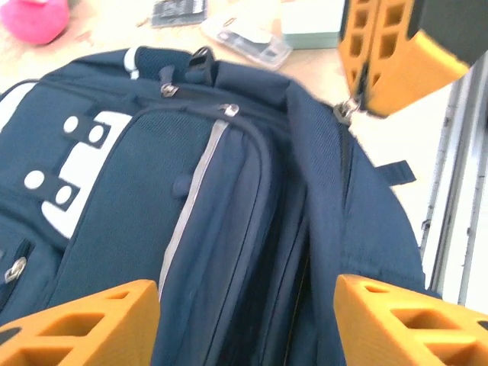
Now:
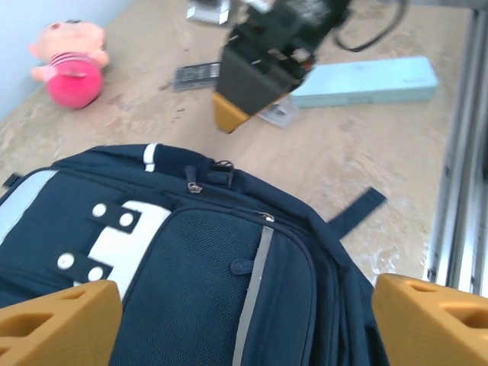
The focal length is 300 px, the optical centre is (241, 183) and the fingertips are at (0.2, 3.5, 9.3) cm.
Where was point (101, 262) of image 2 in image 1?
[69, 183]
